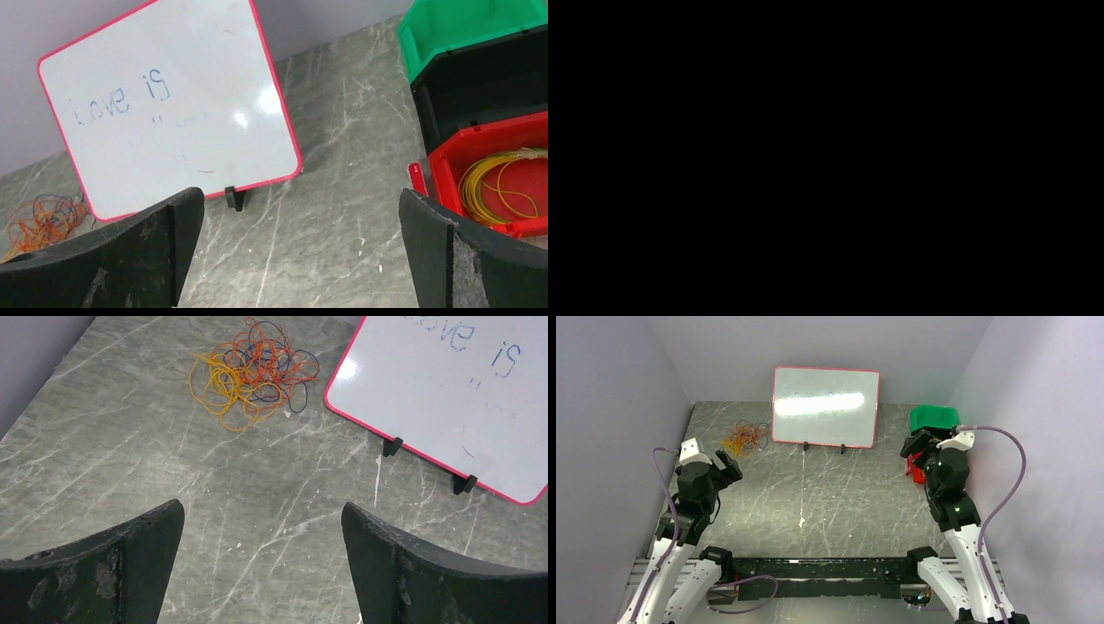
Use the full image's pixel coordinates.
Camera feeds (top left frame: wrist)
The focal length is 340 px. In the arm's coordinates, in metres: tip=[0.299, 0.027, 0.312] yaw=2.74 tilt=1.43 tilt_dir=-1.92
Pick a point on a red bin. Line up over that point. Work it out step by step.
Red bin: pixel (525, 229)
Where the gripper would land: (398, 300)
Gap right in the picture ~ 0.134 m
Gap up in the picture ~ 0.044 m
Picture right, in the arm's axes = (cos(yaw), sin(yaw)) = (cos(2.74), sin(2.74)) = (-0.920, 0.391)
Picture up, in the arm's axes = (-sin(yaw), cos(yaw)) = (-0.391, -0.920)
Move = gap right * picture right + gap up * picture up = 0.134 * (-0.920, 0.391) + 0.044 * (-0.391, -0.920) = (-0.140, 0.012) m
Goal = tip + move = (0.299, 0.027) + (-0.140, 0.012) = (0.159, 0.039) m
Length of the move = sqrt((-0.140)**2 + 0.012**2) = 0.141 m
Already lined up (within 0.02 m)? 0.141 >= 0.02, so no
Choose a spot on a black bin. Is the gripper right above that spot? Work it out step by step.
Black bin: pixel (502, 77)
Where the gripper would land: (398, 300)
Gap right in the picture ~ 0.181 m
Gap up in the picture ~ 0.280 m
Picture right, in the arm's axes = (cos(yaw), sin(yaw)) = (cos(2.74), sin(2.74)) = (-0.920, 0.391)
Picture up, in the arm's axes = (-sin(yaw), cos(yaw)) = (-0.391, -0.920)
Move = gap right * picture right + gap up * picture up = 0.181 * (-0.920, 0.391) + 0.280 * (-0.391, -0.920) = (-0.276, -0.187) m
Goal = tip + move = (0.299, 0.027) + (-0.276, -0.187) = (0.023, -0.160) m
Length of the move = sqrt((-0.276)**2 + (-0.187)**2) = 0.333 m
Lined up (within 0.02 m)? 0.333 >= 0.02, so no
